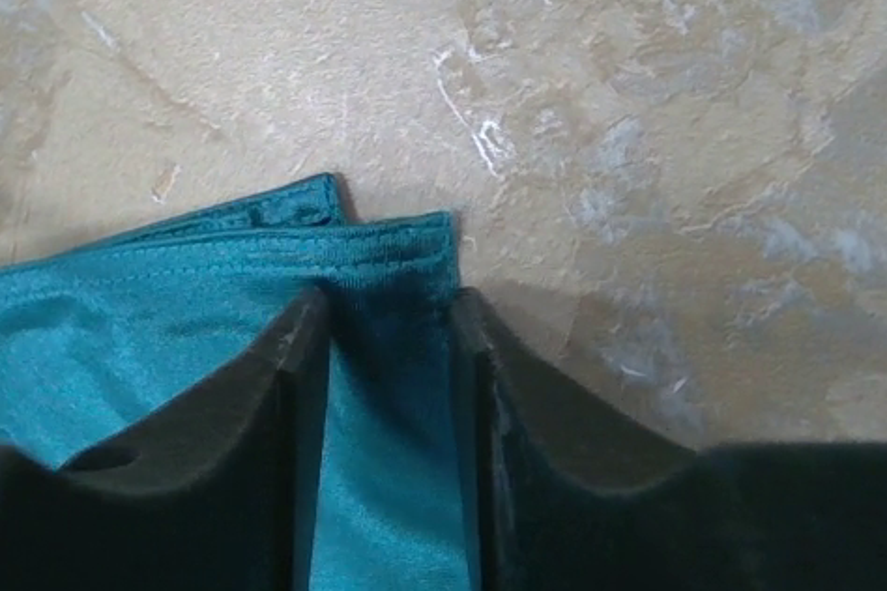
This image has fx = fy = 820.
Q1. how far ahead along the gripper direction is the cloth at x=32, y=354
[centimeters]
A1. 1.2 cm

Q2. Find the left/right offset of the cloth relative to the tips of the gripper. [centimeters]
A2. left: 8.4 cm

